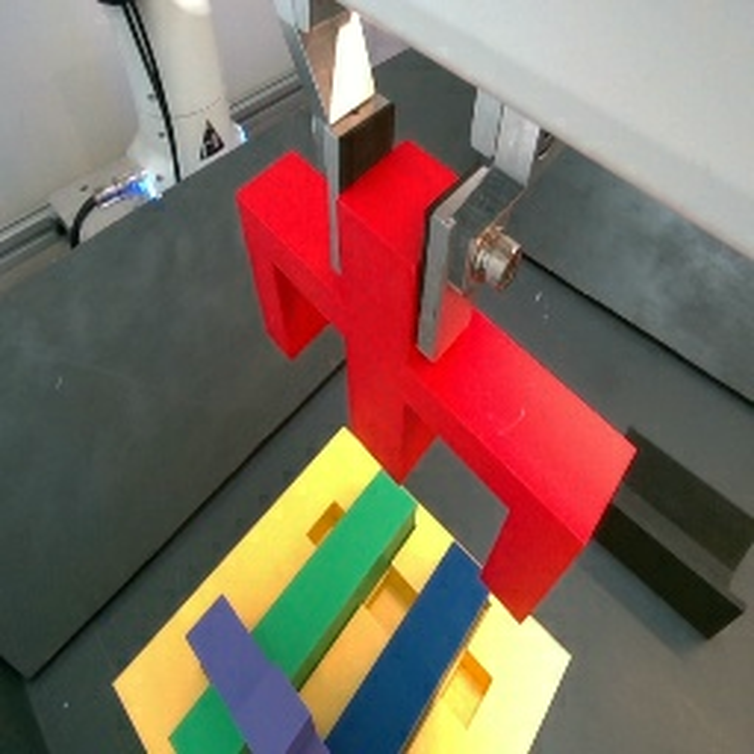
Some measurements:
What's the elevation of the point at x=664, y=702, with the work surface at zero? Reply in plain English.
It's 0.000 m up.
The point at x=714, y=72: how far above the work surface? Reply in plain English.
Its height is 0.376 m.
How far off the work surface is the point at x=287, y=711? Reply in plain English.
Its height is 0.128 m.
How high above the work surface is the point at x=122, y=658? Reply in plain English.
It's 0.000 m up.
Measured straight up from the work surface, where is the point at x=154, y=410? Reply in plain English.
Its height is 0.068 m.
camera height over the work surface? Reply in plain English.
It's 0.399 m up.
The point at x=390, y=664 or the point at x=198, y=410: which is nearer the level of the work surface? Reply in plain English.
The point at x=198, y=410 is lower.
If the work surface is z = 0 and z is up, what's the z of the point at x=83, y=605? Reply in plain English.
It's 0.016 m up.
